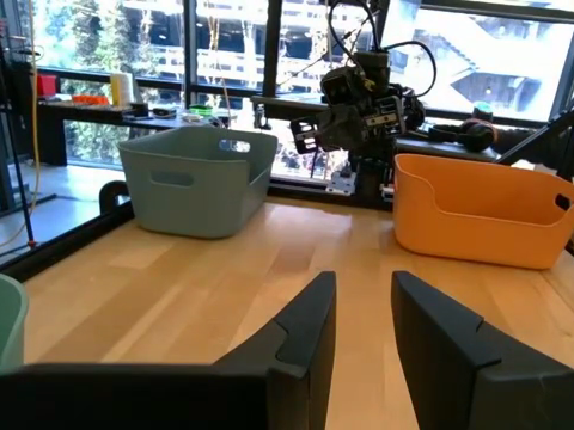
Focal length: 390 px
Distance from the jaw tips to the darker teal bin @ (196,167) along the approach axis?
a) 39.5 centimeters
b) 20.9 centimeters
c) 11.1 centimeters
a) 39.5 centimeters
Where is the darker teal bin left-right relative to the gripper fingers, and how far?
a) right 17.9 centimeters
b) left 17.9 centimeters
b) left 17.9 centimeters
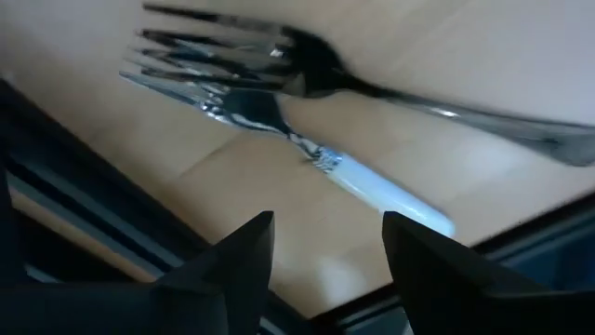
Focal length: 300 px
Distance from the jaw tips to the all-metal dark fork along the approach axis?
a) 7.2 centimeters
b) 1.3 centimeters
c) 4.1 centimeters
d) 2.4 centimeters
d) 2.4 centimeters
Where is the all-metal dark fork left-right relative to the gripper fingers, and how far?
left 1.3 centimeters
